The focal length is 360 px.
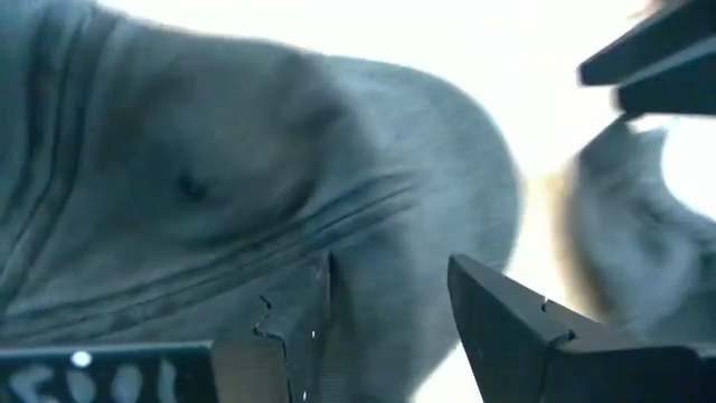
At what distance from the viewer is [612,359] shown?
48 mm

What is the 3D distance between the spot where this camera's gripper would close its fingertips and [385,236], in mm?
40

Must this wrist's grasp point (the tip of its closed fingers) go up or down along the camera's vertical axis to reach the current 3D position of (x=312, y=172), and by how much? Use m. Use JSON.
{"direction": "up", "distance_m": 0.032}

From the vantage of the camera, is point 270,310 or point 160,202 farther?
point 160,202

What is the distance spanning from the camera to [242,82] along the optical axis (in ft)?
0.500

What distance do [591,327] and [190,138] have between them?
0.148 metres

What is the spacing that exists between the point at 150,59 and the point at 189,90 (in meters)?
0.018

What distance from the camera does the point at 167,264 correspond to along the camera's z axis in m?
0.140

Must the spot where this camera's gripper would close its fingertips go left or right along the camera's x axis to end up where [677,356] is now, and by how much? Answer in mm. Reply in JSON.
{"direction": "right", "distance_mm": 25}

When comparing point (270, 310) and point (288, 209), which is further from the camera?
point (288, 209)

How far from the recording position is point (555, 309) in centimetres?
7.1

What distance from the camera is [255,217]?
0.149 metres

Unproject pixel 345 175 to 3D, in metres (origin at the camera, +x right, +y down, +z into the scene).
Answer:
(-0.007, -0.012, 0.150)

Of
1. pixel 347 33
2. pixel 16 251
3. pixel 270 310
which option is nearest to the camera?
pixel 270 310

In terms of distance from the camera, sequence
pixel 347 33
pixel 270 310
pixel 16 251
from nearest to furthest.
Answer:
pixel 270 310, pixel 16 251, pixel 347 33

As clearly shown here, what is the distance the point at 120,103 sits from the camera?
142 mm

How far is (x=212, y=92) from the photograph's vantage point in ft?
0.492

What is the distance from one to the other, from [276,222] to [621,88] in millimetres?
162

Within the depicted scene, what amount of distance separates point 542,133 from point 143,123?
12.56 inches

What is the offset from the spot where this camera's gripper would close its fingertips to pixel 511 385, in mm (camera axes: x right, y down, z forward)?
(20, 17, -38)

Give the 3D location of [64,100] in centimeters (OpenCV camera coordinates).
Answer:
(-11.3, -4.0, 13.6)

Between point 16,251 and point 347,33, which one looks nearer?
point 16,251

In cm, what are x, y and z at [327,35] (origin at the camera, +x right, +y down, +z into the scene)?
(-2.0, -9.7, 20.8)

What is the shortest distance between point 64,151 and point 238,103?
0.223ft

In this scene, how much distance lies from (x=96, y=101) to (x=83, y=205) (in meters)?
0.041

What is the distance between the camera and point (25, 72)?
13.0 centimetres

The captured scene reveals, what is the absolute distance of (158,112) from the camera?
0.146 meters
